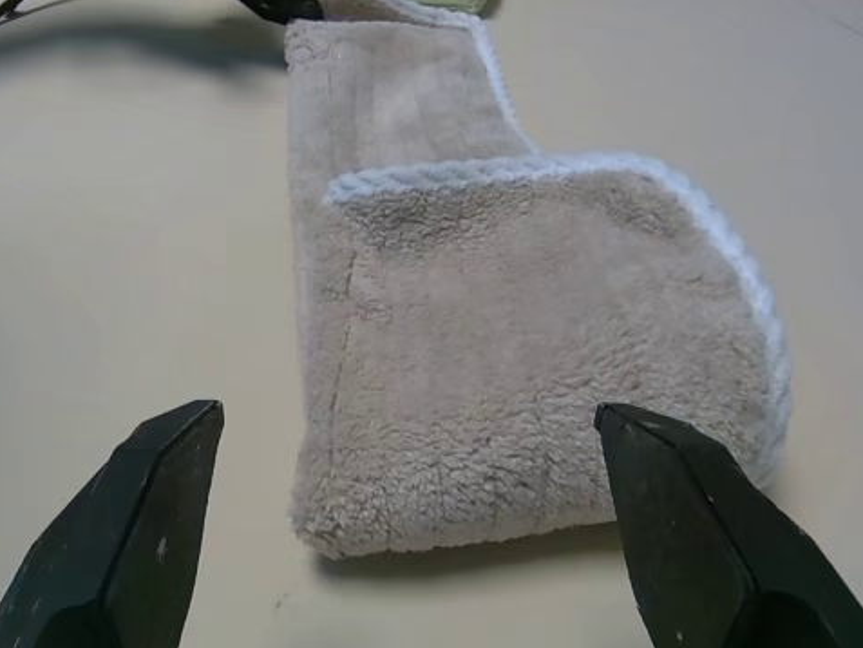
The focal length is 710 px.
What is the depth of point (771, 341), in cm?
18.1
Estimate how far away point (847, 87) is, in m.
0.405
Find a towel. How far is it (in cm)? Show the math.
Location: (496, 288)
Edge pixels: (296, 264), (754, 259)
Span in pixels = sqrt((754 - 296)^2 + (264 - 259)^2) = 458 px
Actual span: about 13.6 cm
Distance from the camera = focal length * actual span / span in pixels = 710 * 13.6 / 458 = 21.1 cm
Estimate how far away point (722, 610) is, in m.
0.080
